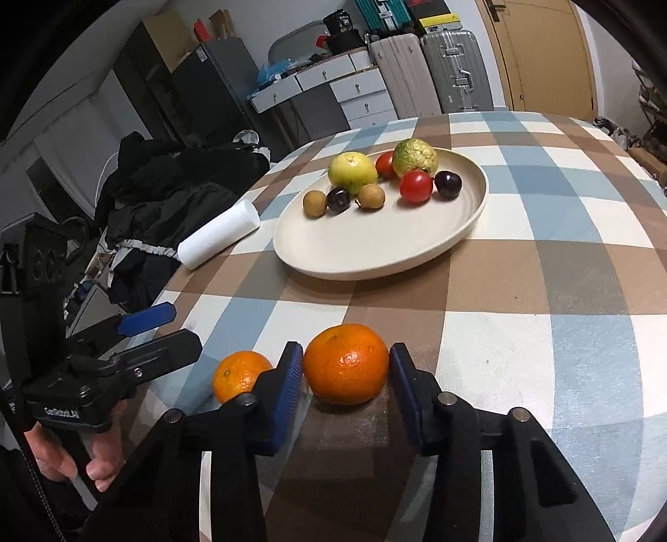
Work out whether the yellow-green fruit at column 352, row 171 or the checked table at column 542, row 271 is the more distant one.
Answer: Farther: the yellow-green fruit
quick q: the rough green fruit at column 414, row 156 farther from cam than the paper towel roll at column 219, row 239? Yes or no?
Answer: no
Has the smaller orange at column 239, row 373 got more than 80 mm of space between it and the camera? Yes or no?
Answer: yes
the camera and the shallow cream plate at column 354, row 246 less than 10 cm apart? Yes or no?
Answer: no
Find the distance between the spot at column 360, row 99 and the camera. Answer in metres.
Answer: I'd estimate 1.408 m.
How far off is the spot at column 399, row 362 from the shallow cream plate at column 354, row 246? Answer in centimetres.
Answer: I get 12.3 cm.
